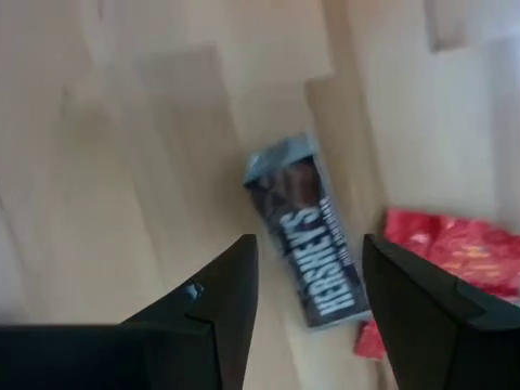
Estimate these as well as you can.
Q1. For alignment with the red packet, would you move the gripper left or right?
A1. right

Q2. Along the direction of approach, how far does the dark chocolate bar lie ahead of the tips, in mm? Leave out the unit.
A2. 24

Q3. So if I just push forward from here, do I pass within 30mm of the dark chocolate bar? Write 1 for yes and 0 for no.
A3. 1

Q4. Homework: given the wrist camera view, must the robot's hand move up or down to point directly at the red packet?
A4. down

